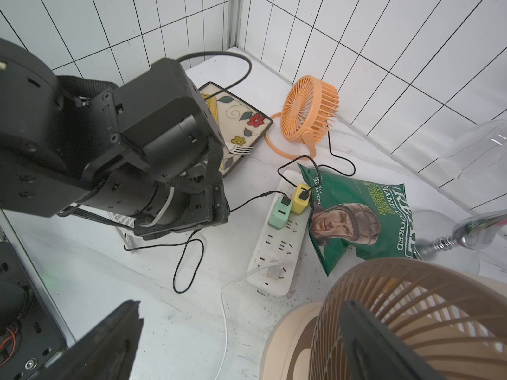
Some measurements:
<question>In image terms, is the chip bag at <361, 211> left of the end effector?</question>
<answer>No.</answer>
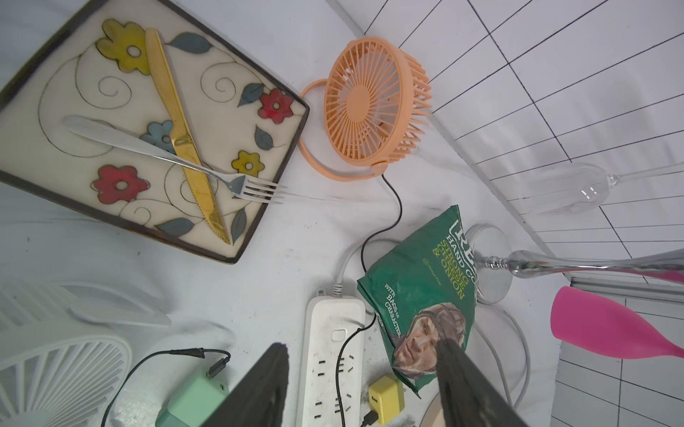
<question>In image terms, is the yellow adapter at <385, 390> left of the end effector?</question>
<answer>No.</answer>
